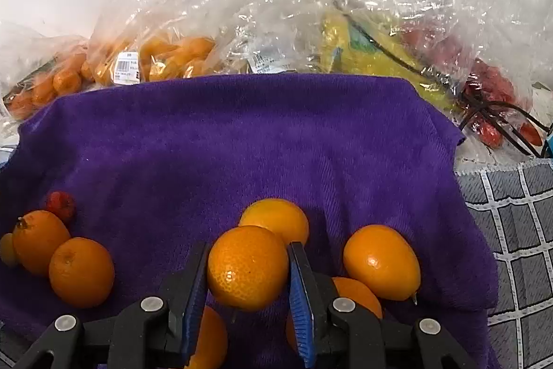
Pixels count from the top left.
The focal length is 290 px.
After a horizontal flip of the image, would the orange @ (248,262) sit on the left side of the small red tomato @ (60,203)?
Yes
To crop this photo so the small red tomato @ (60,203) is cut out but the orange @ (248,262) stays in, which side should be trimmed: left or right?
Left
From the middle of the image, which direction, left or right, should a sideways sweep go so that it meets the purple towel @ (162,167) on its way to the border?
Left
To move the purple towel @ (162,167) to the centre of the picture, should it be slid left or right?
Right
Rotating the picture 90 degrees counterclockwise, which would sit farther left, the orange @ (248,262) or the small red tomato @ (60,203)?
The small red tomato
